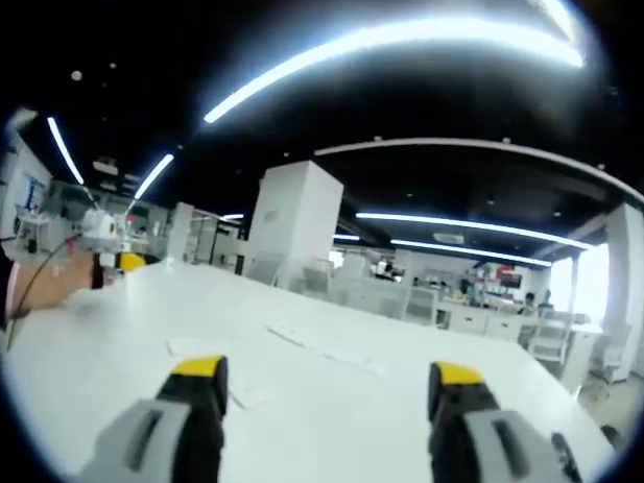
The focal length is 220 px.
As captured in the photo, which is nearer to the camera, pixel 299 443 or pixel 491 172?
pixel 299 443

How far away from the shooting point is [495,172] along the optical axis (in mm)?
2344

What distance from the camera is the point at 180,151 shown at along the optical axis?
336.0cm

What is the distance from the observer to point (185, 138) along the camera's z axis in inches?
116.32

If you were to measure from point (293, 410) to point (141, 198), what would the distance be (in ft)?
22.251

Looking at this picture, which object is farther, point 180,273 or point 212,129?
point 212,129

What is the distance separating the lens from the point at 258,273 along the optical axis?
77.72 inches

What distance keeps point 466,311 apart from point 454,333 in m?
1.463

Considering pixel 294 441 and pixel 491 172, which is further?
pixel 491 172

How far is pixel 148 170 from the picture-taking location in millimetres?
3915

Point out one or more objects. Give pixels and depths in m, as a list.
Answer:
- faint pale plate (197,348): 0.290 m
- holder (323,346): 0.446 m

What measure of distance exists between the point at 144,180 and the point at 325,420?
605.1 centimetres

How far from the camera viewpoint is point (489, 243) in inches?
188.60

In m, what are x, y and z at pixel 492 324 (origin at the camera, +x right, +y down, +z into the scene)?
(1.721, 0.795, 1.595)

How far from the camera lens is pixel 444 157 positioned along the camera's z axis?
2.540 metres

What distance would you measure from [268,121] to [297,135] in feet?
1.560

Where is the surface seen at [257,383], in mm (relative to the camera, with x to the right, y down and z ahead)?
(-90, 192, 245)

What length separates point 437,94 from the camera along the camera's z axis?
1613 millimetres
